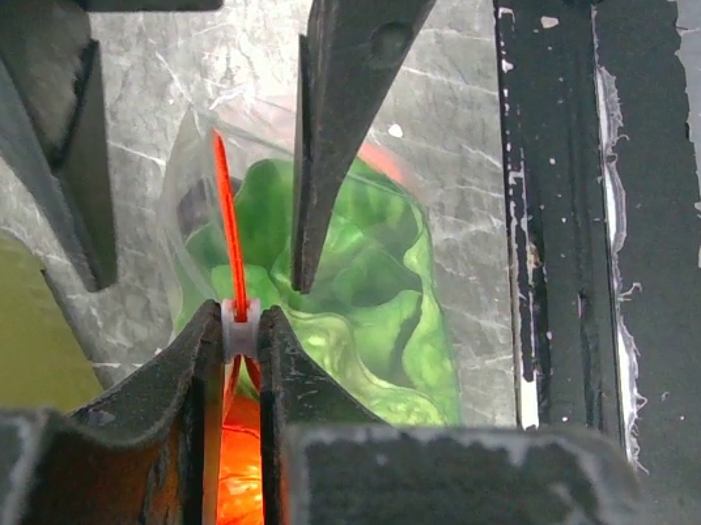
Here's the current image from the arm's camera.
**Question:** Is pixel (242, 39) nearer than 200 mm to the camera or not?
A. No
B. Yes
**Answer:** A

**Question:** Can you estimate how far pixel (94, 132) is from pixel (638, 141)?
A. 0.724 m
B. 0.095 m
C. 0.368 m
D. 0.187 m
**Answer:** C

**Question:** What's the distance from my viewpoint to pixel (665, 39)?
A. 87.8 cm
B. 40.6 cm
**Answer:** B

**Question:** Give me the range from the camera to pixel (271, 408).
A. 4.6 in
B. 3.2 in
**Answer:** B

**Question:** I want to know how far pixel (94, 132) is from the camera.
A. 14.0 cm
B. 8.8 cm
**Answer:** A

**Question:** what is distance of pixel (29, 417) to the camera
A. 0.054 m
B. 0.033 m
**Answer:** B

